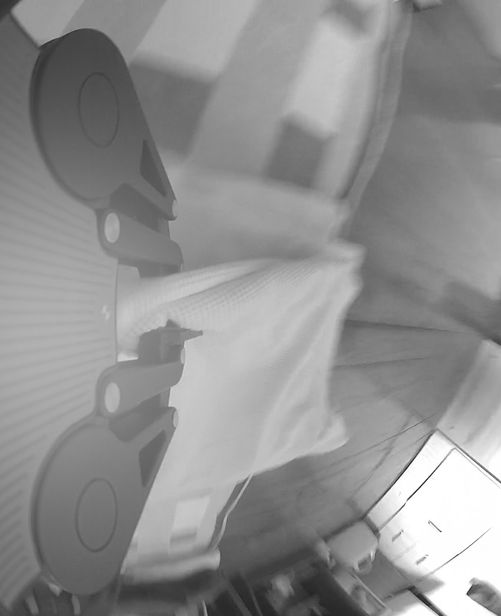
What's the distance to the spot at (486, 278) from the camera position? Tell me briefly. I'd say 62.2 cm.
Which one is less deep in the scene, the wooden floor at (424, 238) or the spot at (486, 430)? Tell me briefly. Going with the wooden floor at (424, 238).
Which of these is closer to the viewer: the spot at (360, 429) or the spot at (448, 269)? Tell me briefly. Should be the spot at (448, 269).
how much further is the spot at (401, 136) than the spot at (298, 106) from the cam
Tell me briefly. 7.2 cm farther.
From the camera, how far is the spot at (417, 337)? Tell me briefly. It's about 50.0 cm away.
